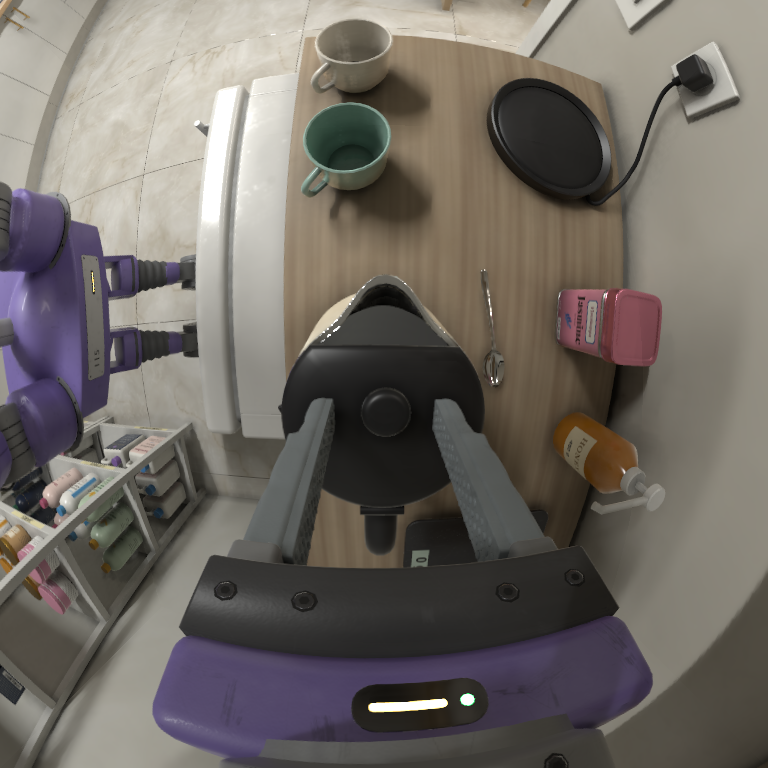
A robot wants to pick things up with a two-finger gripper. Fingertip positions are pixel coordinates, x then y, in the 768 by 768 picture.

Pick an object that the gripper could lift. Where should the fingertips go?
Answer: [[304, 163], [392, 162]]

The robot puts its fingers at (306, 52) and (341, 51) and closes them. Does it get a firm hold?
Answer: Yes

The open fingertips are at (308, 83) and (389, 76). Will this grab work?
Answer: Yes

